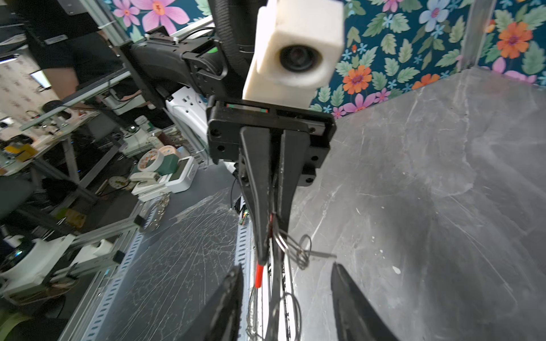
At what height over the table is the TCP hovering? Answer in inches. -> To bring its tips level with the table, the hand must descend 11.7 in.
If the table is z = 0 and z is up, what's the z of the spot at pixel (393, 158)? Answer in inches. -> The spot at pixel (393, 158) is 0.0 in above the table.
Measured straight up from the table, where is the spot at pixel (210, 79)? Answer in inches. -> The spot at pixel (210, 79) is 13.5 in above the table.
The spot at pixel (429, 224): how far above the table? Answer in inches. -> Relative to the table, the height of the spot at pixel (429, 224) is 0.0 in.
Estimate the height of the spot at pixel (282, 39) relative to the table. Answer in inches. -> Measured up from the table, the spot at pixel (282, 39) is at 14.9 in.
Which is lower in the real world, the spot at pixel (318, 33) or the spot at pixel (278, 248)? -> The one that's lower is the spot at pixel (278, 248).
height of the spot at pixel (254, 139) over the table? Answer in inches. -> Measured up from the table, the spot at pixel (254, 139) is at 12.9 in.
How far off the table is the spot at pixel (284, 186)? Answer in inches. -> The spot at pixel (284, 186) is 12.0 in above the table.
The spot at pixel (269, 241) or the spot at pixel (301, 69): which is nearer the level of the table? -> The one that's lower is the spot at pixel (269, 241).
